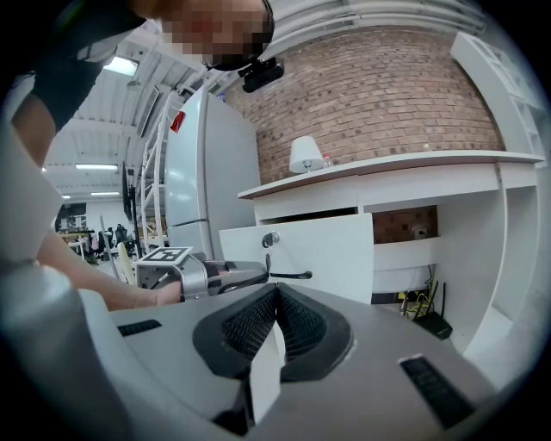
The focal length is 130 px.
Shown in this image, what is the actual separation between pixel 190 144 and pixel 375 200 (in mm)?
818

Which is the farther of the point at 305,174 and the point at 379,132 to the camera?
the point at 379,132

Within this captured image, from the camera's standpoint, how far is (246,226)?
0.800 metres

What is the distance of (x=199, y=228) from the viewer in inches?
20.81

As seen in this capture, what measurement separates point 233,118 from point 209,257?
3.019ft

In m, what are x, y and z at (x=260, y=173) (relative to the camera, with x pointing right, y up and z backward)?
(-0.144, 0.404, -1.071)

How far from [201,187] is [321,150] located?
0.788 meters

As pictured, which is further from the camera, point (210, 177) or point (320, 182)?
point (210, 177)

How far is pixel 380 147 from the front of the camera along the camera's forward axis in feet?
2.047

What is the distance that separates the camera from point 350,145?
0.715 meters

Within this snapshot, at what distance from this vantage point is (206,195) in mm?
565

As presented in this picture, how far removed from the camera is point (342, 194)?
0.993 ft

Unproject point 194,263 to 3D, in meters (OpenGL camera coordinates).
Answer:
(-0.096, -0.050, -0.131)

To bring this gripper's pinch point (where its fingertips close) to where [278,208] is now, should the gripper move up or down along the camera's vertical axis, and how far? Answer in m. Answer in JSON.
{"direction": "up", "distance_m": 0.091}

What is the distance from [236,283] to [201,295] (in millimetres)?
53

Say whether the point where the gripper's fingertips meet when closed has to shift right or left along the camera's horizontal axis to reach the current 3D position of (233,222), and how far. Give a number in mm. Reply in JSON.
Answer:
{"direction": "left", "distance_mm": 237}

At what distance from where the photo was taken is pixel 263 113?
39.54 inches

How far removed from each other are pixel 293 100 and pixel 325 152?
0.585 metres

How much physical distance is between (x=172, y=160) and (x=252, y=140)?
61.3 centimetres

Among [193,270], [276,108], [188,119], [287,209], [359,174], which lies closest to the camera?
[193,270]

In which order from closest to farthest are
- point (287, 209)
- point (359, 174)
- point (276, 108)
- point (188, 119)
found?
point (359, 174) → point (287, 209) → point (188, 119) → point (276, 108)

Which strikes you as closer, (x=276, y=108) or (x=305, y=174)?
(x=305, y=174)

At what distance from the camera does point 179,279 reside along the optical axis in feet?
0.362

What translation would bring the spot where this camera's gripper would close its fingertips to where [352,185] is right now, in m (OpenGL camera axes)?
(0.193, 0.139, -0.182)

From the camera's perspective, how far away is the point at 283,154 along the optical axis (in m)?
0.953

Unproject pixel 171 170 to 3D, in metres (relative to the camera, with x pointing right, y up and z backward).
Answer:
(-0.678, 0.325, -0.669)

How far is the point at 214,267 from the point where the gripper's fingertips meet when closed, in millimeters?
91
